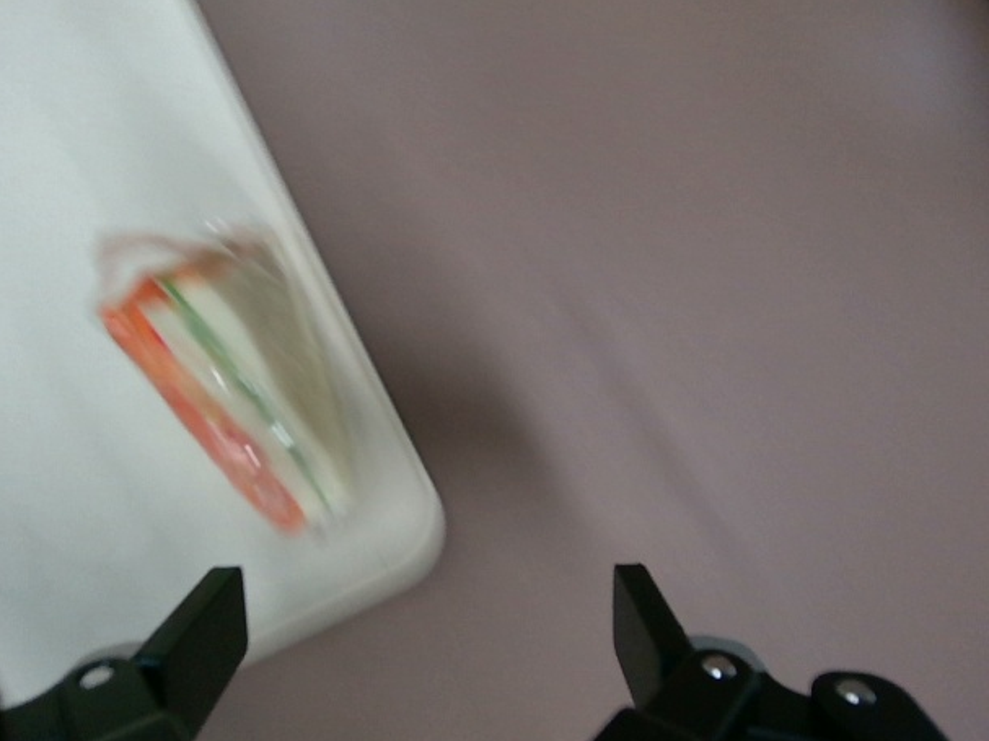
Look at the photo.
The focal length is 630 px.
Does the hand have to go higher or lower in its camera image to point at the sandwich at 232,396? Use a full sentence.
For the jaws to point directly at the sandwich at 232,396, the camera frame direction is up.
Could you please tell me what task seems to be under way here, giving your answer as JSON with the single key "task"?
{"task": "picking up or placing a wrapped sandwich on a white tray"}
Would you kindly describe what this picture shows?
A slightly blurry view past two black gripper fingers shows what looks like a wrapped sandwich on a white tray, which rests on a plain, pinkish-grey surface.
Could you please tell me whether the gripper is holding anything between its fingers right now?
No, there is nothing between the gripper's fingers.
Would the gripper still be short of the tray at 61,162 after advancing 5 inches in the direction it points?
Yes.
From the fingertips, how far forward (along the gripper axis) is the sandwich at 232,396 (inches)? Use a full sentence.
The fingertips would draw level with the sandwich at 232,396 after a forward move of 3.4 inches.
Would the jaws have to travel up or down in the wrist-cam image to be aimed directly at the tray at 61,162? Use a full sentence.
In the wrist camera image, pointing straight at the tray at 61,162 requires the gripper to move up.
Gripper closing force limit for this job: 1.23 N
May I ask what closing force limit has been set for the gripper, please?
1.23 N
